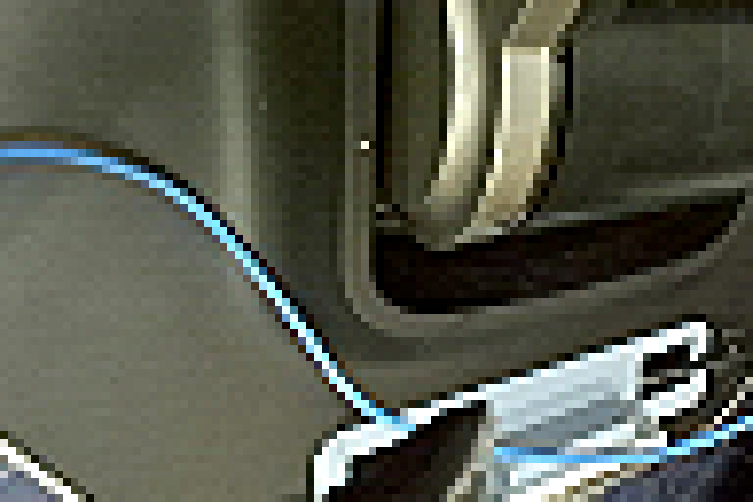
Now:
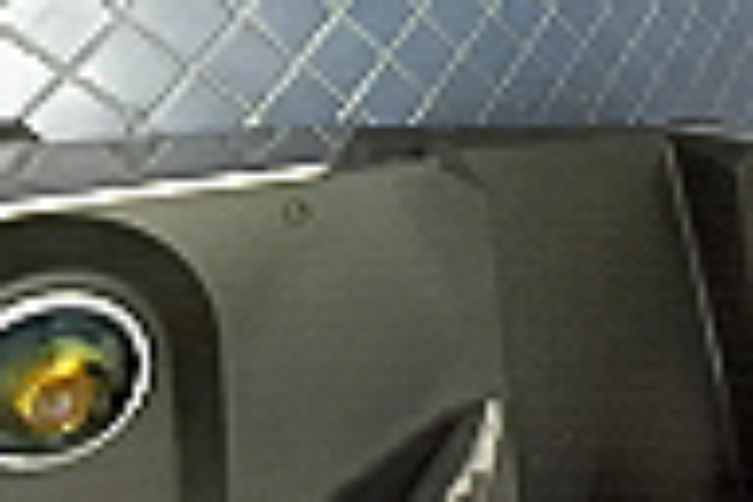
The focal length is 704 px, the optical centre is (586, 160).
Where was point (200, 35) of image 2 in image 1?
out of view
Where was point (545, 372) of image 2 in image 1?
out of view
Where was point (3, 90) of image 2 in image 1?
out of view
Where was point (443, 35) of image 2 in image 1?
out of view
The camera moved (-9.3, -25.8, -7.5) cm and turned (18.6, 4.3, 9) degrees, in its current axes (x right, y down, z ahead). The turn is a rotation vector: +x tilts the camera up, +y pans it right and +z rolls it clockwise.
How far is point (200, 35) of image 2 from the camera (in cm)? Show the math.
In image 1: out of view, so can't triangulate
Depth by eye ≈ 52.2 cm
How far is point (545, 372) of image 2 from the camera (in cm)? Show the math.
In image 1: out of view, so can't triangulate
Depth by eye ≈ 40.6 cm
